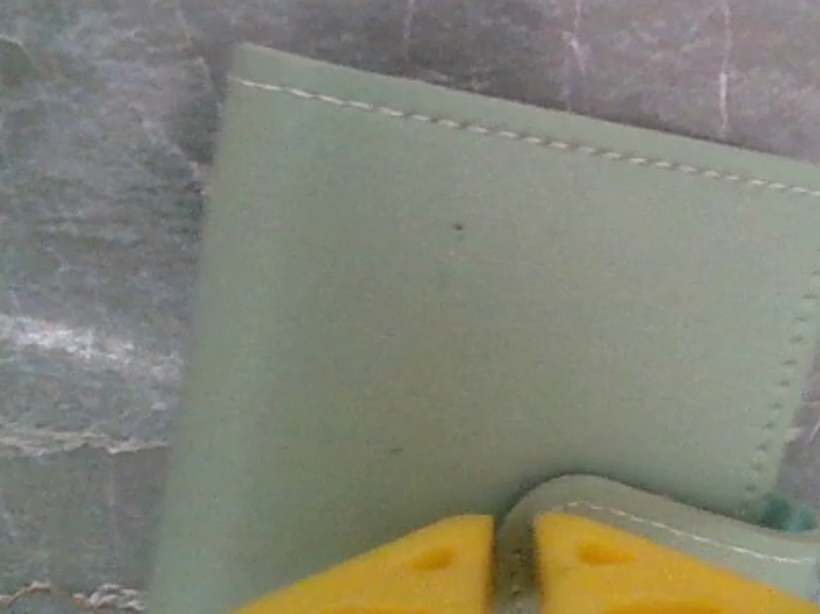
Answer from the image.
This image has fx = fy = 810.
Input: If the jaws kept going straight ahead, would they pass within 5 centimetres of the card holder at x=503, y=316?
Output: Yes.
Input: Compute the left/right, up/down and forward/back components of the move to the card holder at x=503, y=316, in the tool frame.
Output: Left: 0.1 centimetres, up: 2.3 centimetres and forward: 1.4 centimetres.
